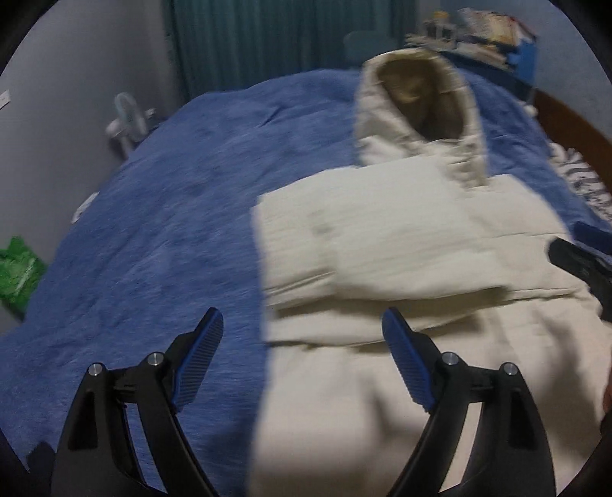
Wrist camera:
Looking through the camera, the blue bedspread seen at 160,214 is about 0.332 m away.
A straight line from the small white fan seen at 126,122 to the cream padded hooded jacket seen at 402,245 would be 1.828 m long.
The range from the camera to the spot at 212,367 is 0.175 m.
